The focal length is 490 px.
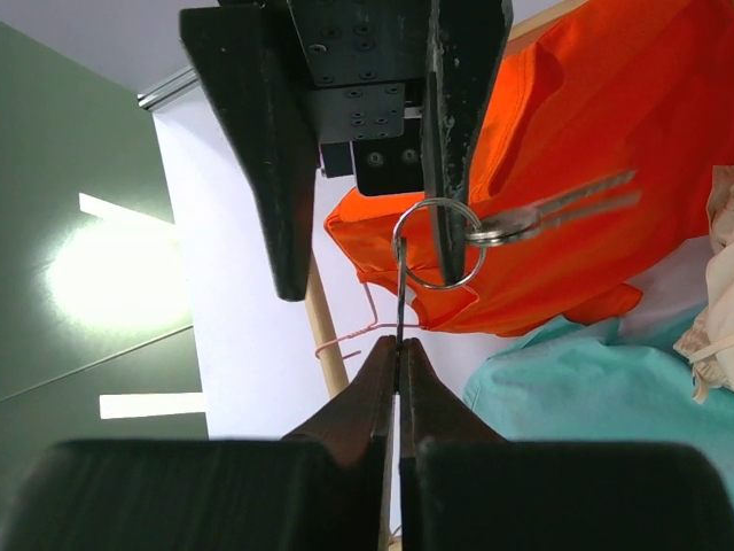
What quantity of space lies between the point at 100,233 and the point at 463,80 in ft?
6.05

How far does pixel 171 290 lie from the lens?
1.59 metres

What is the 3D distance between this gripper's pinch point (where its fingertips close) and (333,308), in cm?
65.1

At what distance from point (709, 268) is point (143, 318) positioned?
157.6cm

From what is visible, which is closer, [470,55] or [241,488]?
[241,488]

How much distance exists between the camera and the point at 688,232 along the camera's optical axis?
57.0 centimetres

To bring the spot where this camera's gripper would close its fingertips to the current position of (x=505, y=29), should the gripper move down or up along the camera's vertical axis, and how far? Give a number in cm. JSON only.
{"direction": "up", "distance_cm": 8.3}

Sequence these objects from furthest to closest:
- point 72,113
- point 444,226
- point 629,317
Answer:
1. point 72,113
2. point 629,317
3. point 444,226

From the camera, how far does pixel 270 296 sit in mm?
876

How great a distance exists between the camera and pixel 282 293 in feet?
0.41

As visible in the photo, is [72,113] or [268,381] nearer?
[268,381]

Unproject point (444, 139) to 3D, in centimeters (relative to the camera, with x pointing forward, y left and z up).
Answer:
(12.2, -1.9, 3.4)

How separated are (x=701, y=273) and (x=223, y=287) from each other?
75.7cm

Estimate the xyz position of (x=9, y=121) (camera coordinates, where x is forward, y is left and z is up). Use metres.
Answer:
(1.928, 1.314, 0.570)

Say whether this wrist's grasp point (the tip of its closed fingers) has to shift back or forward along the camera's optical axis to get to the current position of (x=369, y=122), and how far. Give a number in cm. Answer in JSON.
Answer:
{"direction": "forward", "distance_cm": 5.5}

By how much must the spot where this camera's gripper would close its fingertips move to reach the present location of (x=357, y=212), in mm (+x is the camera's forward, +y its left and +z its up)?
(226, 17, 67)

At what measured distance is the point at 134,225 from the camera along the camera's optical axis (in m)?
1.66

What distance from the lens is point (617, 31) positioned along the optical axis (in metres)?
0.39

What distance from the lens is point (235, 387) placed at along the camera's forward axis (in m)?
0.90

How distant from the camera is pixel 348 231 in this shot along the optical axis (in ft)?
1.31

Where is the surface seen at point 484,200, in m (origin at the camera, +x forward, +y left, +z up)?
(0.459, -0.111, 0.071)

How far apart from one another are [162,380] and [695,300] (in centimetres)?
147.0

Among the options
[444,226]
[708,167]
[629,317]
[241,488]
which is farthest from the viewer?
[629,317]

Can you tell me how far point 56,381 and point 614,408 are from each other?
1819 millimetres

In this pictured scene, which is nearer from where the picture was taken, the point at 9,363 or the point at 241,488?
the point at 241,488

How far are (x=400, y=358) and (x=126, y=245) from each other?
1.75 meters

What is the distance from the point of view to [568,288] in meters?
0.57
